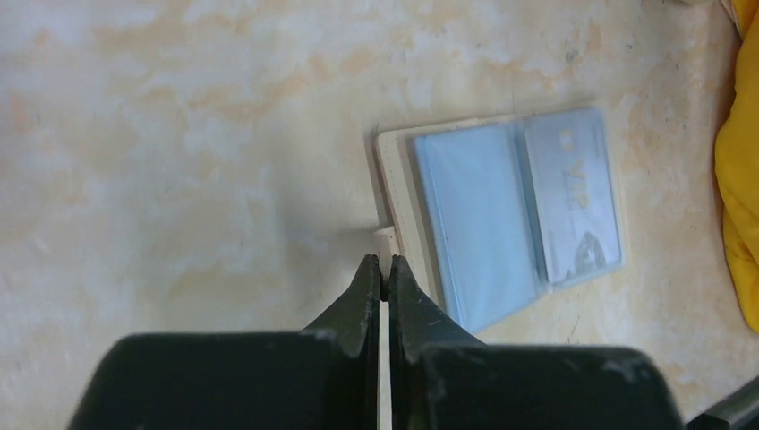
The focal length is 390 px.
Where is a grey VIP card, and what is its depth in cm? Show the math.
Pixel: (565, 136)
Edges: (561, 113), (585, 278)
Apparent size = sqrt((585 - 561)^2 + (278 - 113)^2) = 167 px
Actual size: about 9.7 cm
Distance = focal length * actual size / apparent size = 390 * 9.7 / 167 = 22.7 cm
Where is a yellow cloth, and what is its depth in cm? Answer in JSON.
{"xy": [736, 157], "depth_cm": 27.8}
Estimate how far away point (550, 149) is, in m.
0.213
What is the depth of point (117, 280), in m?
0.136
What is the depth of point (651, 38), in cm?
26.4
